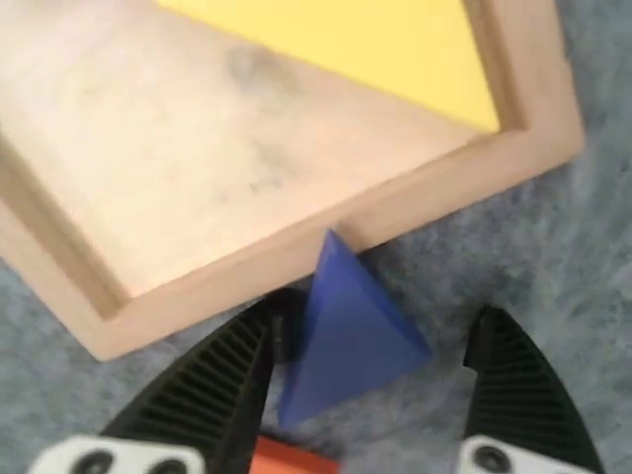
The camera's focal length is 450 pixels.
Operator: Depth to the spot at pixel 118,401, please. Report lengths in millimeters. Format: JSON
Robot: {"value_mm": 137}
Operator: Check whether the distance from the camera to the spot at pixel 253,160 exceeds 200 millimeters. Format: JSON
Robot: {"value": false}
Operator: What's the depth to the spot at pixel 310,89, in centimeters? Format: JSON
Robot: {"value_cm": 10.1}
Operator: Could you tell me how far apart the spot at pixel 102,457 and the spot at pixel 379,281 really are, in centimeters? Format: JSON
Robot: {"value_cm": 7.5}
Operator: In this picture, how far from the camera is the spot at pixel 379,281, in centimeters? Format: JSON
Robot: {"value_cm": 12.1}
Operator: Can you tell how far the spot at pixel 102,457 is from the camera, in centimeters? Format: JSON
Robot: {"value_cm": 7.4}
